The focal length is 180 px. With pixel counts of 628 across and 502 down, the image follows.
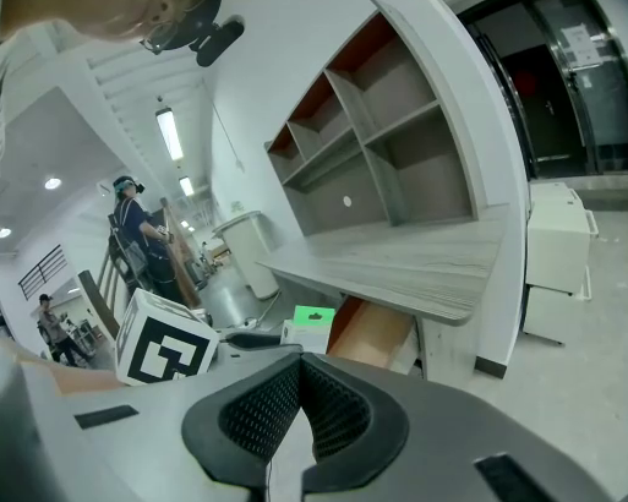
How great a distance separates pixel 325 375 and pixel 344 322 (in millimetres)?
368

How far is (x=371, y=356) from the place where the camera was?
328 mm

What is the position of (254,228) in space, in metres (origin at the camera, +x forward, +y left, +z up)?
(1.546, 0.516, 0.198)

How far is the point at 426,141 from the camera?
44.9 cm

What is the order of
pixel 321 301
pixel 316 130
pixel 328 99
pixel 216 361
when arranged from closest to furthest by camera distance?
pixel 216 361 → pixel 328 99 → pixel 316 130 → pixel 321 301

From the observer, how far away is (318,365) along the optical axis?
0.284 feet

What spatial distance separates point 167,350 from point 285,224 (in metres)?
1.42

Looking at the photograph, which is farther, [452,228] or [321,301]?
[321,301]

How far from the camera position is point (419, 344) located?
27.4cm

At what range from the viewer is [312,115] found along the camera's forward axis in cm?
71.4

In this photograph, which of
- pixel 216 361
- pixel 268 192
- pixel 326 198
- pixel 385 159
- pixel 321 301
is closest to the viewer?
pixel 216 361

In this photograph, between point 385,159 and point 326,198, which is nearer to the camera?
point 385,159

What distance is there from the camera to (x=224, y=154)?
1.96 m

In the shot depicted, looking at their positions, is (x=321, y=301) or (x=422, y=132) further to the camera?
(x=321, y=301)

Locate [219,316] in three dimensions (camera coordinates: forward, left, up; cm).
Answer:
(163.1, 92.6, -63.9)

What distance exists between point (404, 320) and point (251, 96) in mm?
1473

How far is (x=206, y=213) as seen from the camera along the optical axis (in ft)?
11.50

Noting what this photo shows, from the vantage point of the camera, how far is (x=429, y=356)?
0.911 feet

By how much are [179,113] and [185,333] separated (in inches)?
116.74

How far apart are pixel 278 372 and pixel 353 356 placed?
0.34 metres

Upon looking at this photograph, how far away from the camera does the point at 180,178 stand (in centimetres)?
298.6

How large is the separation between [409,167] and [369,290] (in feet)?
1.53

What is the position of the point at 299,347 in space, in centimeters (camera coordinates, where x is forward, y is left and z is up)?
(21.4, 1.8, -12.0)
